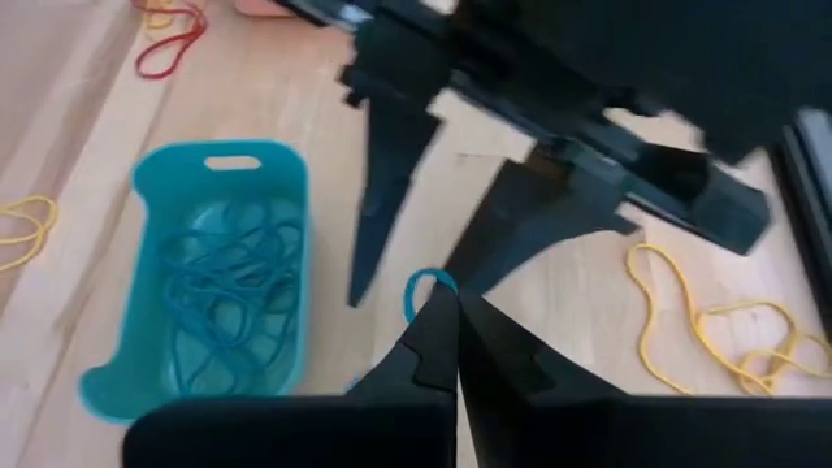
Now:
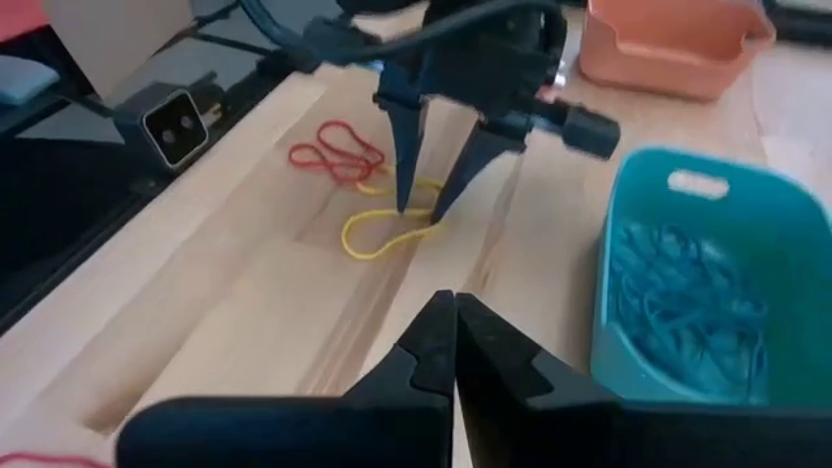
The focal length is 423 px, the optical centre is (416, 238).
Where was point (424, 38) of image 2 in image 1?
moved
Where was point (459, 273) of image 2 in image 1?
[60, 299]
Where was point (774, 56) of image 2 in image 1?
out of view
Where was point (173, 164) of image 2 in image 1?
out of view
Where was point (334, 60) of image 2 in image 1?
moved
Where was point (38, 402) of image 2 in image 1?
out of view
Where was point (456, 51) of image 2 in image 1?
moved
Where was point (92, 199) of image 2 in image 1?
out of view
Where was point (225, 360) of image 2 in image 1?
out of view
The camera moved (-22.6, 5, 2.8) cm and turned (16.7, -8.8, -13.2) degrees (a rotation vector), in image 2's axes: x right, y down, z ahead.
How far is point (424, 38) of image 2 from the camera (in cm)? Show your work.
Match in image 1: it moved, so can't triangulate
Depth ≈ 19.9 cm
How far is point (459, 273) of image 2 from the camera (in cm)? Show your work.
Match in image 1: (60, 299)
Lens distortion: small
Without the rotation = (60, 299) rotated by (-16.7, 8.8, 13.2) degrees = (126, 344)
Shift in x = 126 - 459 = -333 px
Pixels from centre = 126 - 416 = -290 px
Depth = (focal length · move right - pixels from centre · move ahead) / shift = (423 · (-22.6) - (-290) · 2.8) / (-333) = (-9559.8 - (-812)) / (-333) = -8747.8 / (-333) = 26.3 cm
